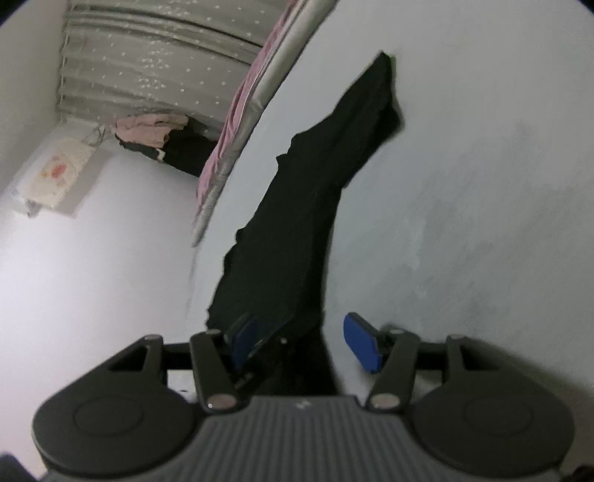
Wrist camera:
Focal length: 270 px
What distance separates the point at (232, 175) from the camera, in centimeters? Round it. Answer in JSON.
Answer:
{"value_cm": 106}
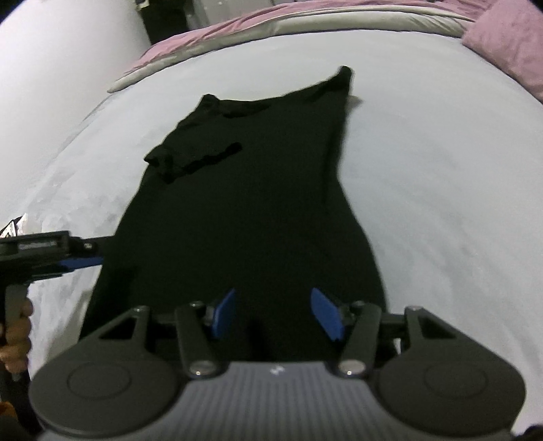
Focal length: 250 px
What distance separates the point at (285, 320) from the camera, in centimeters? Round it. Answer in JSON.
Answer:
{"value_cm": 16}
